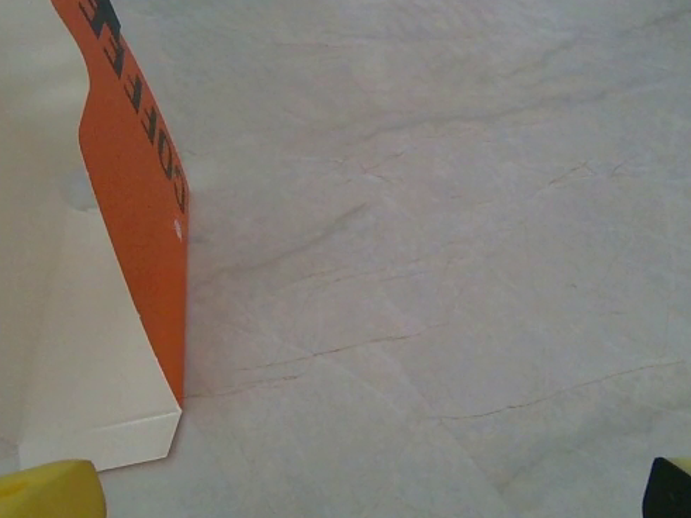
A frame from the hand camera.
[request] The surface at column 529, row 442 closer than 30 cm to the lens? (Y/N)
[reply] Y
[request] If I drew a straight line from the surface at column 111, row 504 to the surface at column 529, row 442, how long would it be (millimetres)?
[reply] 126 mm
